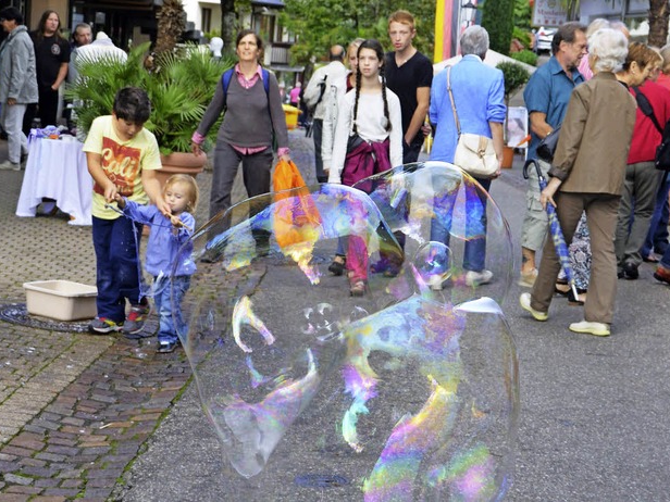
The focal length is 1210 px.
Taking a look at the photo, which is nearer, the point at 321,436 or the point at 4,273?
the point at 321,436

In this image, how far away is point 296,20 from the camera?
206 ft

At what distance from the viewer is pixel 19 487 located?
4581 mm

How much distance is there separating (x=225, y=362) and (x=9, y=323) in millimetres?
3273

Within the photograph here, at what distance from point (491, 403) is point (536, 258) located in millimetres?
7245

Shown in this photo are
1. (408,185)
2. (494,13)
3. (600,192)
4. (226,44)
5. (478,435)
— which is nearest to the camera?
(478,435)

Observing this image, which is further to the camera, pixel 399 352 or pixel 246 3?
pixel 246 3

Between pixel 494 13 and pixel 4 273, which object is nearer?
pixel 4 273

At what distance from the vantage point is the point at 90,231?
11248 mm

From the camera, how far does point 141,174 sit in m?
7.11

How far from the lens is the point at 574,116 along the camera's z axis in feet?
26.0

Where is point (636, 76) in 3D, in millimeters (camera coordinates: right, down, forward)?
(2426, -1403, 9681)

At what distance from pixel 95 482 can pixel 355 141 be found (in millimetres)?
4156

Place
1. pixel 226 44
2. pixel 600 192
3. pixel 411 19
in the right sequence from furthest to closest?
1. pixel 226 44
2. pixel 411 19
3. pixel 600 192

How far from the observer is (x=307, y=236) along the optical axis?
457 cm

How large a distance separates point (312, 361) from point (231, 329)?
320 mm

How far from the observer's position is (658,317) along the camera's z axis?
9.13 m

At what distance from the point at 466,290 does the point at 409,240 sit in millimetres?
666

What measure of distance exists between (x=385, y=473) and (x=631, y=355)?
3.86m

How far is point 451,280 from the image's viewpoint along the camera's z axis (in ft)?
19.0

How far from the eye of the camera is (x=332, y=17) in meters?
58.3

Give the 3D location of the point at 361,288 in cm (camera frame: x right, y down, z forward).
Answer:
(10, 15, 467)

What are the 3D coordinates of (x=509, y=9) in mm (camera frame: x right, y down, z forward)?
(6209, -8608, 42858)
